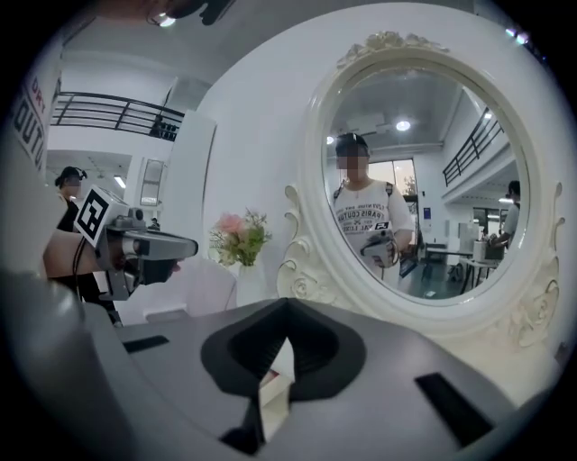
What's the distance to the point at (241, 119) from the camera position, in inches? Tell me briefly.
Close to 22.9 in.

Depth estimate for the point at (315, 243), please. Use inches. Tell me briefly.
I'd estimate 10.4 in.

which of the point at (254, 158) and the point at (334, 257) does the camera see from farther away
Tell me briefly.
I think the point at (254, 158).

Distance from camera: which is greater, the point at (373, 314) or the point at (343, 302)? Tell me briefly.
Looks like the point at (343, 302).

I need the actual distance from the point at (373, 314) to the point at (241, 119), not the on-screen one. Use inches. Tell me briefly.
36.6 in

The point at (387, 318) is how far from the camera, in inches? Tell me briefly.
Close to 7.0 in.

The point at (315, 243) and the point at (387, 318): distance, in inches? Tell me briefly.
It comes to 7.5 in.

How far are the point at (334, 257) and the point at (343, 302) from each other, in inches? Tell me briefly.
It's about 3.7 in.

